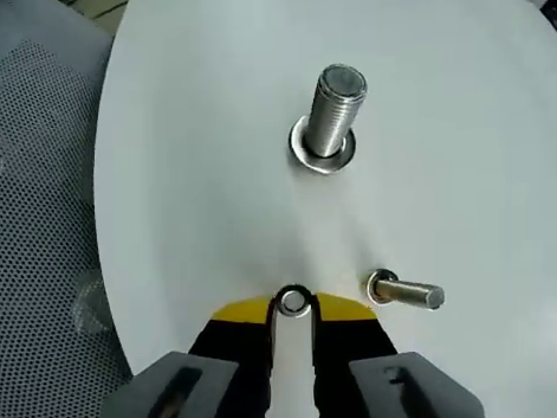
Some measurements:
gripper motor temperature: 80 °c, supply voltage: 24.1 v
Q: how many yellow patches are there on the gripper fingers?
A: two, one on each finger
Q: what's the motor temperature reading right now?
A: 80 °c
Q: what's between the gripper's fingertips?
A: a small round metal piece
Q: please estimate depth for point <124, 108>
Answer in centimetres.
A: 16.0
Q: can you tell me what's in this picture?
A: a gripper with black and yellow fingers is over a white table with a thick silver bolt standing up, a thinner one tilted to the side and a small round metal piece at its fingertips.
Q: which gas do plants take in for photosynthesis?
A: carbon dioxide
